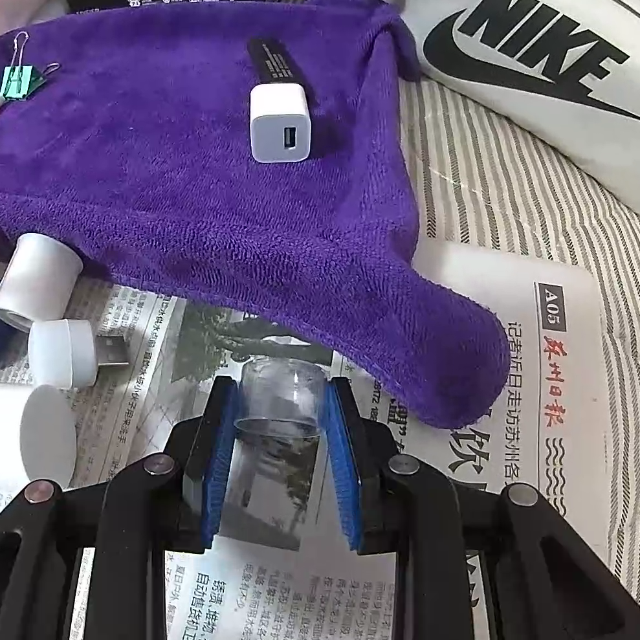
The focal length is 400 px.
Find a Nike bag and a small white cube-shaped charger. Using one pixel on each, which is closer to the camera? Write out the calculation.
Nike bag: at (548, 0), depth ≈ 12.9 cm
Small white cube-shaped charger: at (281, 129), depth ≈ 16.1 cm
Comparison: 12.9 < 16.1
Closer to the camera: Nike bag
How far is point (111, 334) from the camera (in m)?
0.14
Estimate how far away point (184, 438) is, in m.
0.09
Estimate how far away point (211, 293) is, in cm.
13.2
